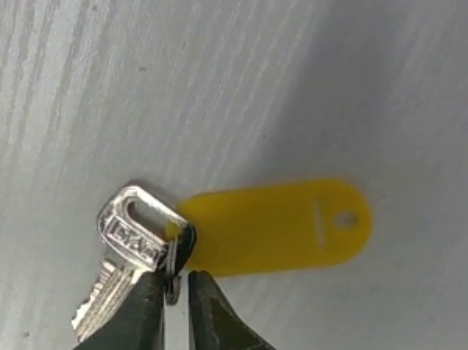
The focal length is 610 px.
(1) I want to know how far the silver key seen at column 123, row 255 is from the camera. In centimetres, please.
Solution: 15.3 cm
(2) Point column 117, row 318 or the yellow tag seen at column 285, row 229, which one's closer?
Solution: point column 117, row 318
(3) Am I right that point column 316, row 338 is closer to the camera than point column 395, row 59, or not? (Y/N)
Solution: N
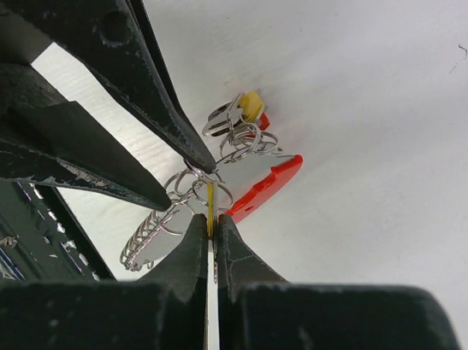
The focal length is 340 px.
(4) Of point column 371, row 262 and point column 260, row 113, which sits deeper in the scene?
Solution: point column 371, row 262
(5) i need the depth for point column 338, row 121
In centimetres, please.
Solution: 24.3 cm
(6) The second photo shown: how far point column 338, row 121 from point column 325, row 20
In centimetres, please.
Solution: 6.8 cm
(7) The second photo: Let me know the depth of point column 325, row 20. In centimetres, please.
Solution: 21.8 cm
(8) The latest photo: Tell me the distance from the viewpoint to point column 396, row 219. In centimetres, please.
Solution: 27.6 cm
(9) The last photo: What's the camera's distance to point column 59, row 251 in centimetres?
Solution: 27.1 cm
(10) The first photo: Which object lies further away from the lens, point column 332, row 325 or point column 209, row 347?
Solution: point column 332, row 325
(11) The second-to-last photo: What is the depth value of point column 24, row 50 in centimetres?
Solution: 13.4 cm
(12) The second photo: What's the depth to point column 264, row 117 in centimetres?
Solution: 23.1 cm
